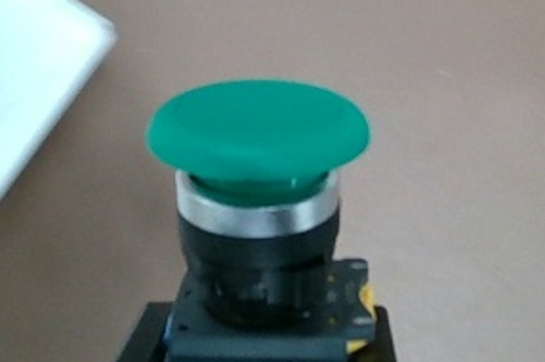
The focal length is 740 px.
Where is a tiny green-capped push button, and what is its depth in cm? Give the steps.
Location: (260, 141)
Edges: (147, 142), (366, 142)
Size in the image = 366 - 147 = 219 px
Physical size ~ 3.9 cm
Distance = focal length * physical size / size in the image = 740 * 3.9 / 219 = 13.2 cm
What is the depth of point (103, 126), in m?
0.40
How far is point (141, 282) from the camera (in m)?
0.38
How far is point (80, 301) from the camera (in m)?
0.38
